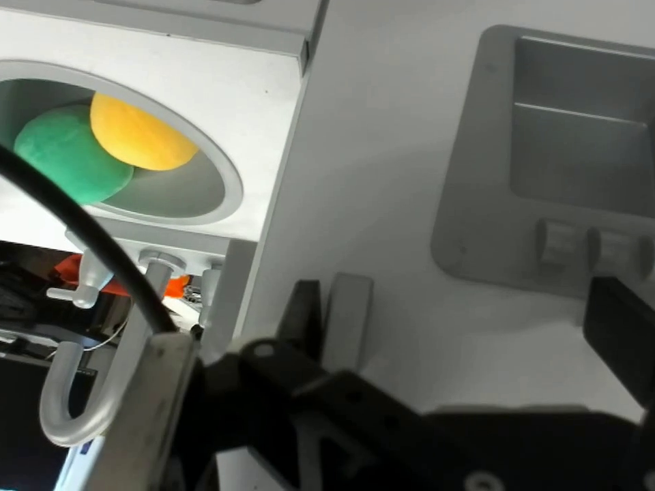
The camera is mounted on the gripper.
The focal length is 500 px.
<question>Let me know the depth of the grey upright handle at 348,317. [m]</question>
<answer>0.147 m, roughly.</answer>
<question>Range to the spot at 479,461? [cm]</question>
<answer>It's roughly 7.1 cm from the lens.</answer>
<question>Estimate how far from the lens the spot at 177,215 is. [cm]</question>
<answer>37.6 cm or so.</answer>
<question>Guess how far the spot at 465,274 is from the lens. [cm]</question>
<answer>Its depth is about 15.6 cm.</answer>
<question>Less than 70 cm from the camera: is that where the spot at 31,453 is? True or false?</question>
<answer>false</answer>
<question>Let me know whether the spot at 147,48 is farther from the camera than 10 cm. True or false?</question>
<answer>true</answer>
